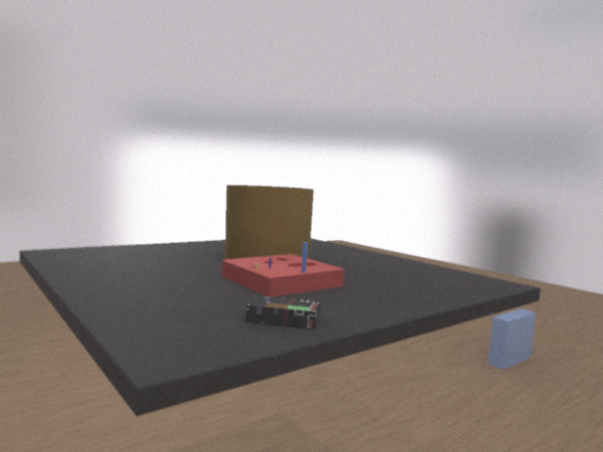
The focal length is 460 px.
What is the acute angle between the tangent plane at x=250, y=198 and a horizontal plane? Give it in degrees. 90
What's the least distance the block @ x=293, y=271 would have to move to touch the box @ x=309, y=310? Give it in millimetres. 86
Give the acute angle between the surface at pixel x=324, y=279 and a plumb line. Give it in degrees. 0
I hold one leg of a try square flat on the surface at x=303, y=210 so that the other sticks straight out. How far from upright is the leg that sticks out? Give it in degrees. 89
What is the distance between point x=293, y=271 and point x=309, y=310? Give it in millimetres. 211
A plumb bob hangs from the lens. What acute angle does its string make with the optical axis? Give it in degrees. 84
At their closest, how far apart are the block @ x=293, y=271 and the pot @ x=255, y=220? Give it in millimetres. 21
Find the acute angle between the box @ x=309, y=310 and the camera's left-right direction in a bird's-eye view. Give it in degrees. 10
